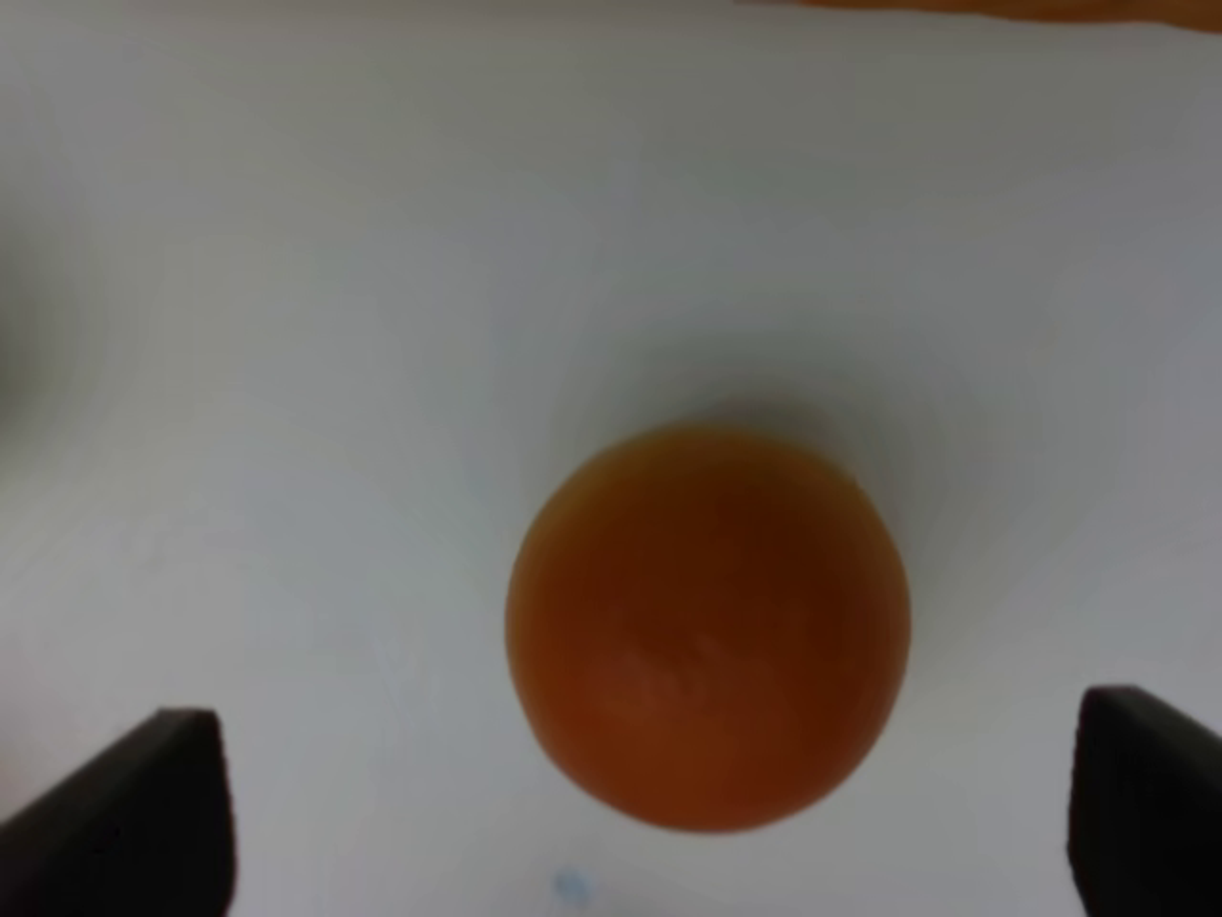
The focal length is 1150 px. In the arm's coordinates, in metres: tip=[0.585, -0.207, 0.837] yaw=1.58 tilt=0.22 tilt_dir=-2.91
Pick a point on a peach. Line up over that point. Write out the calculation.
Peach: pixel (705, 619)
Spot straight below the gripper: (657, 595)
Gap right in the image ~ 0.007 m
Gap up in the image ~ -0.003 m
Image right, in the arm's axes = (cos(yaw), sin(yaw)) = (cos(1.58), sin(1.58)) = (-0.009, 1.000)
Image up, in the arm's axes = (-sin(yaw), cos(yaw)) = (-1.000, -0.009)
Move = gap right * image right + gap up * image up = 0.007 * (-0.009, 1.000) + (-0.003) * (-1.000, -0.009) = (0.003, 0.007) m
Goal = tip + move = (0.585, -0.207) + (0.003, 0.007) = (0.588, -0.200) m
Length of the move = sqrt(0.003**2 + 0.007**2) = 0.008 m
Lined up before moving (within 0.02 m)? 0.008 < 0.02, so yes
